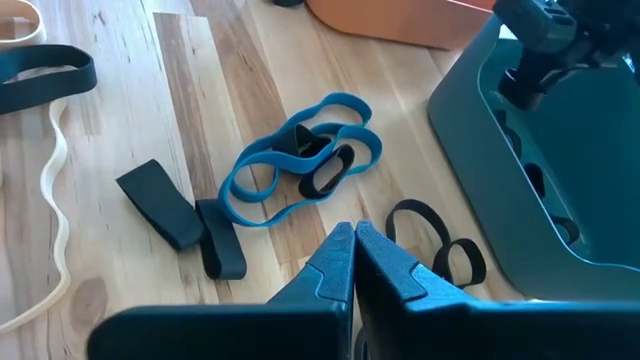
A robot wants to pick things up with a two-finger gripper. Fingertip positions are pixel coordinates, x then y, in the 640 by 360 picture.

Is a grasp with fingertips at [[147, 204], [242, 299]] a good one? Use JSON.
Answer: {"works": false, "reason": "finger_hits_object"}

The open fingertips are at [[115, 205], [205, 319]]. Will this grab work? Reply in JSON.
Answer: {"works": false, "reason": "finger_hits_object"}

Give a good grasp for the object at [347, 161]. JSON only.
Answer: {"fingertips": [[258, 126], [329, 214]]}

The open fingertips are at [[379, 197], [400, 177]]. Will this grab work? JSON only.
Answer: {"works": false, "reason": "misses"}

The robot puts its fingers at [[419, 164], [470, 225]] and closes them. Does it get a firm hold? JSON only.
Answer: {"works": false, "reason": "misses"}

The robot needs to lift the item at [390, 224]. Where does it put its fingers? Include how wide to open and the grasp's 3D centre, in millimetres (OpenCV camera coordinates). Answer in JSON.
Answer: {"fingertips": [[368, 231], [444, 215]], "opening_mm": 86, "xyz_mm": [72, 37, 281]}

